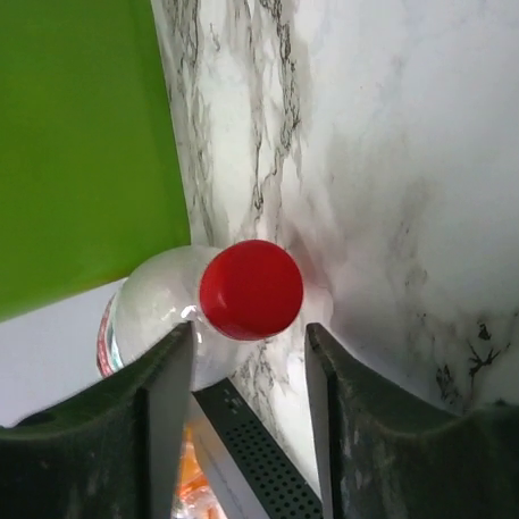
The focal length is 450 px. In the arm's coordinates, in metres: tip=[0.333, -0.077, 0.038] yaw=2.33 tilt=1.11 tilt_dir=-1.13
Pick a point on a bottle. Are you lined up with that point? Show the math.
Bottle: at (239, 292)
Going straight down, the gripper lands at: (249, 334)
Error right in the image ≈ 0.004 m
Error up in the image ≈ 0.021 m
Image right, in the arm's axes = (cos(yaw), sin(yaw)) = (cos(2.33), sin(2.33)) = (-0.688, 0.725)
Image up, in the arm's axes = (-sin(yaw), cos(yaw)) = (-0.725, -0.688)
Move = error right * image right + error up * image up = 0.004 * (-0.688, 0.725) + 0.021 * (-0.725, -0.688) = (-0.018, -0.012) m
Goal = tip + move = (0.333, -0.077) + (-0.018, -0.012) = (0.315, -0.089) m
Distance to move = sqrt((-0.018)^2 + (-0.012)^2) = 0.022 m
Lined up (within 0.02 m)? 0.022 >= 0.02, so no
